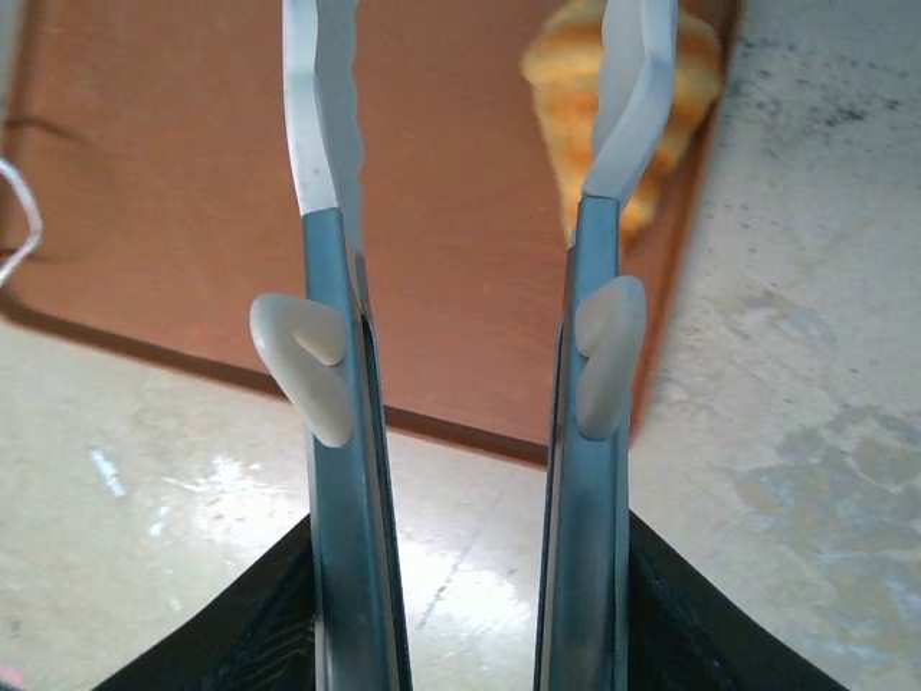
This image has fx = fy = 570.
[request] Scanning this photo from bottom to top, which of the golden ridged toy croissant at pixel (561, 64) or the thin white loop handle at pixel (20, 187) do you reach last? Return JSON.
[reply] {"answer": "the golden ridged toy croissant"}
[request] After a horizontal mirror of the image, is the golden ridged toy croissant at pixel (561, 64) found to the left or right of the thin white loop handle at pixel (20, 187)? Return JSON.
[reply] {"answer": "left"}
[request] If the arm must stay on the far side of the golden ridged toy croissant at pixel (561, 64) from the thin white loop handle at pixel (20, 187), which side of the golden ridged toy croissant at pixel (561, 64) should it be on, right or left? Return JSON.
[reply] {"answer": "right"}
